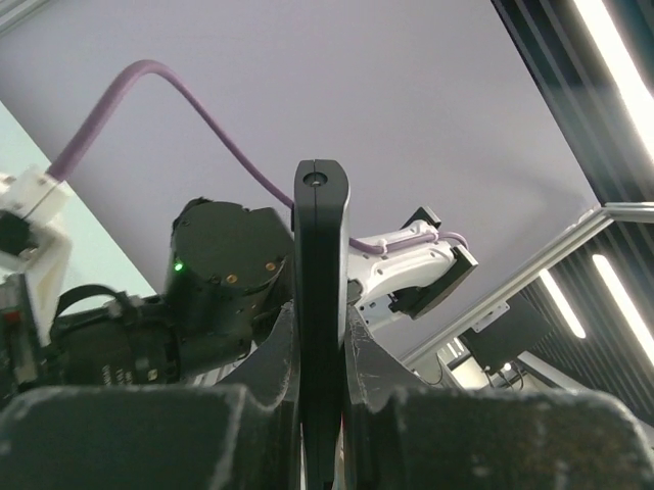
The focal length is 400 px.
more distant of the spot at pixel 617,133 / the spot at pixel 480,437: the spot at pixel 617,133
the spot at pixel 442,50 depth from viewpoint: 85.5 cm
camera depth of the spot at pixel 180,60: 78.4 cm
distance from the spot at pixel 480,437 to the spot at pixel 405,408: 0.8 cm
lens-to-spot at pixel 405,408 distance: 4.1 cm
